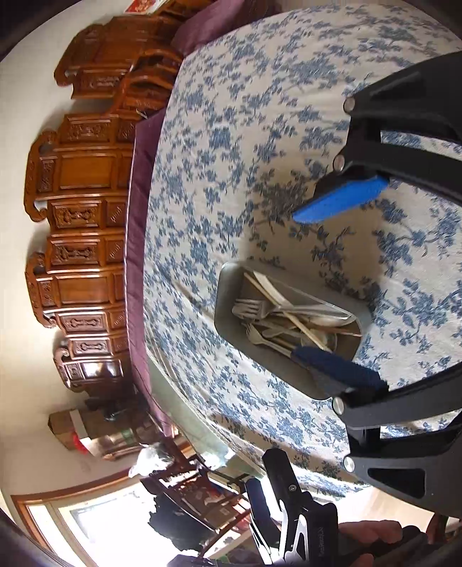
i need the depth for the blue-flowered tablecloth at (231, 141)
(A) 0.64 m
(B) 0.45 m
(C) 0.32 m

(C)

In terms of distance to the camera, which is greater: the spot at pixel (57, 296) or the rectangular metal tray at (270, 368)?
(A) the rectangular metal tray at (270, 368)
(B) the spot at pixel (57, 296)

(B)

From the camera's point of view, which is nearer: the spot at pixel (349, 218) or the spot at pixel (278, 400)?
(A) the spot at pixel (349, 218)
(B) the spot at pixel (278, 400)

(A)

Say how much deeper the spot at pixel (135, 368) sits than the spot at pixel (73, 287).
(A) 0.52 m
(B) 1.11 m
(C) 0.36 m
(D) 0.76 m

(C)

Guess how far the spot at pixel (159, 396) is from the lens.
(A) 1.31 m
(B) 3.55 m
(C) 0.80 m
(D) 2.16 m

(C)

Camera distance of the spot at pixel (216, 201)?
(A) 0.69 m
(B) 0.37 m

(B)

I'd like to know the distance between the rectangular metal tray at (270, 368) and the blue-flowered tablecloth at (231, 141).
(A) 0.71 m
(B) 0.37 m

(B)

